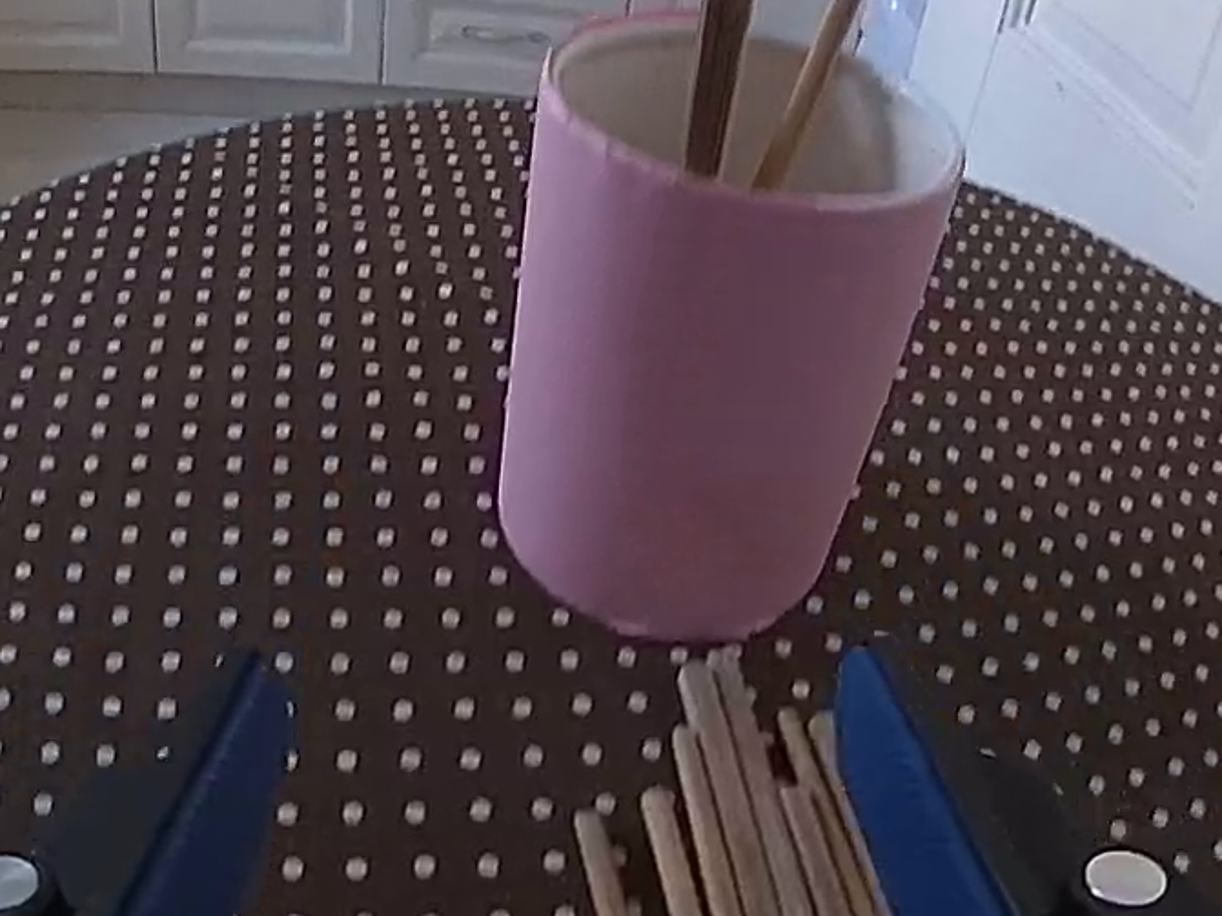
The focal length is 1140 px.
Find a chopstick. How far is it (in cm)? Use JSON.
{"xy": [802, 95], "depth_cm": 21.7}
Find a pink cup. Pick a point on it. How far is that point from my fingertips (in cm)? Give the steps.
Where the fingertips would meet: at (565, 682), depth ≈ 13.1 cm
Pink cup: at (711, 343), depth ≈ 18.3 cm
Forward = object depth − fingertip depth = 18.3 − 13.1 = 5.2 cm
Right of the fingertips ≈ 2.3 cm
Down from the fingertips ≈ -4.2 cm
Distance = √(forward² + right² + down²) = √(5.2² + 2.3² + (-4.2)²) = 7.1 cm
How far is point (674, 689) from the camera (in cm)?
22.6
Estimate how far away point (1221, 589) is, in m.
0.27
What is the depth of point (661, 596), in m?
0.23
